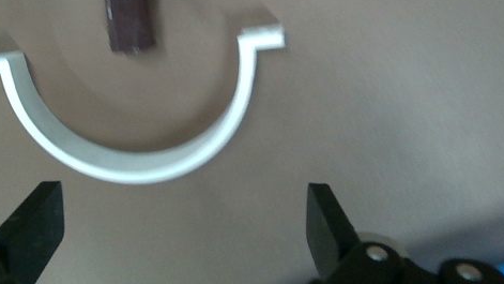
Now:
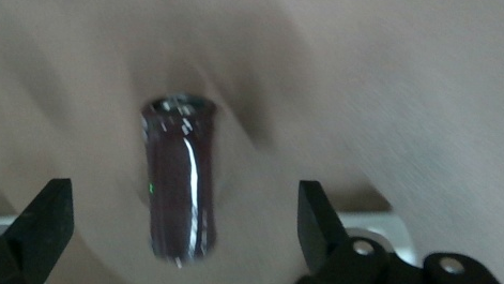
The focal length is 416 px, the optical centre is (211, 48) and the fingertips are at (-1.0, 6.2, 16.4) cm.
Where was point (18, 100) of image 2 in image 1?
out of view
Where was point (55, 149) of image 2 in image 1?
[45, 1]
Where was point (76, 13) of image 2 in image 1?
out of view
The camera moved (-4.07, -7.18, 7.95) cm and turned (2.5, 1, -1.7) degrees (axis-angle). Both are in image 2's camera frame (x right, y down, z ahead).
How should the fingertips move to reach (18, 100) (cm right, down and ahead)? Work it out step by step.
In image 1: out of view, so can't triangulate
Depth ≈ 19.0 cm
Right of the camera = (x - centre x) * depth / focal length = (18 - 211) * 19.0 / 416 = -8.8 cm
Down from the camera = (y - centre y) * depth / focal length = (100 - 48) * 19.0 / 416 = 2.4 cm
From the fingertips = (right, down, depth) - fingertips = (-8.8, 2.4, 19.0) - (-1.0, 6.2, 16.4) = (-7.8, -3.8, 2.6) cm
If I closed now, would that point be between the fingertips? no
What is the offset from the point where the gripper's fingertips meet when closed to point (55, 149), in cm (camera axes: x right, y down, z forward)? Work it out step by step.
In image 1: (45, 1)
Lens distortion: small
Without the rotation = (45, 1) rotated by (-2.5, -1, 1.7) degrees = (38, 14)
Parallax in y = 14 - 149 = -135 px
Pixels from centre = 14 - 48 = -34 px
Depth = (focal length * move down - pixels from centre * move ahead) / parallax = (416 * (-7.18) - (-34) * 7.95) / (-135) = (-2986.88 - (-270.3)) / (-135) = -2716.58 / (-135) = 20.1 cm
Right of the camera = (x - centre x) * depth / focal length = (55 - 211) * 20.1 / 416 = -7.5 cm
Down from the camera = (y - centre y) * depth / focal length = (149 - 48) * 20.1 / 416 = 4.9 cm
From the fingertips = (right, down, depth) - fingertips = (-7.5, 4.9, 20.1) - (-1.0, 6.2, 16.4) = (-6.5, -1.3, 3.7) cm
If I closed now, would that point be between the fingertips? no
